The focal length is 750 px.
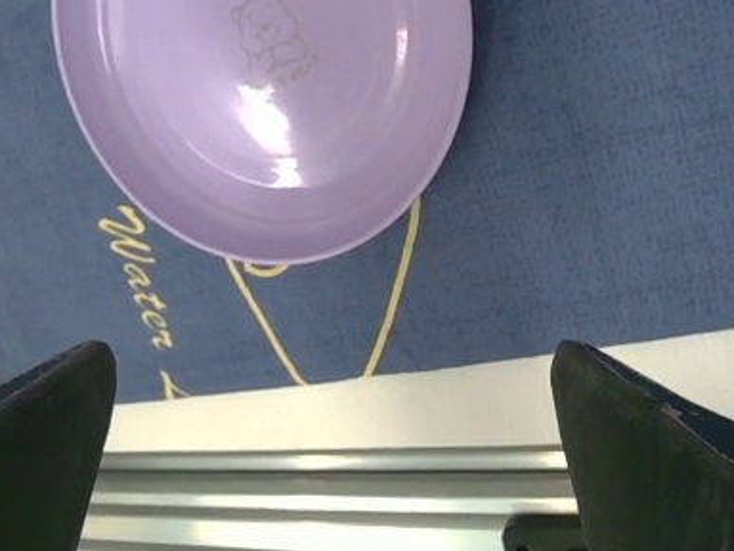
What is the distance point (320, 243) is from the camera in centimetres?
33.8

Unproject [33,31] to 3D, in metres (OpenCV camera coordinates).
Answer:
(-0.170, -0.124, 0.372)

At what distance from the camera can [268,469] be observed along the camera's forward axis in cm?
43.5

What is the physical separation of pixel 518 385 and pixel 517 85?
0.455ft

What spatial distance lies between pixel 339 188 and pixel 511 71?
0.300 feet

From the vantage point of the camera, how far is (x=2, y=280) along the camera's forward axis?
1.473ft

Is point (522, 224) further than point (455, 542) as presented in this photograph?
No

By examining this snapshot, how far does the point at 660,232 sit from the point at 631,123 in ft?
0.151

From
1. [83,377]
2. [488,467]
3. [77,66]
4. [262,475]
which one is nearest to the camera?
[83,377]

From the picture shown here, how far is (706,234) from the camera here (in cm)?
29.9

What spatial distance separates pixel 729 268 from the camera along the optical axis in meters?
0.300

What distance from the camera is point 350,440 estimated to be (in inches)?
15.82

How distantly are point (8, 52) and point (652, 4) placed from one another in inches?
12.35

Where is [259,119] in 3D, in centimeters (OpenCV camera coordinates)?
(-5.0, -7.3, 34.6)

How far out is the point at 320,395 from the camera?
397 millimetres

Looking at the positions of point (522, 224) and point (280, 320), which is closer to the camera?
point (522, 224)

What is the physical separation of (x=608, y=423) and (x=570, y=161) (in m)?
0.205

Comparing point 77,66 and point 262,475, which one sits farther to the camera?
point 262,475

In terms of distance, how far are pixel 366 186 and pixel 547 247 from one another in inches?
3.26

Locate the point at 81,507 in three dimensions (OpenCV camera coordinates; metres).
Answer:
(-0.050, 0.040, 0.130)

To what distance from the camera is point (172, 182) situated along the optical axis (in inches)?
14.28

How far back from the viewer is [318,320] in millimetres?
379

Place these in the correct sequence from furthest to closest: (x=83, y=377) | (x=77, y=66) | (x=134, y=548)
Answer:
(x=134, y=548) > (x=77, y=66) > (x=83, y=377)
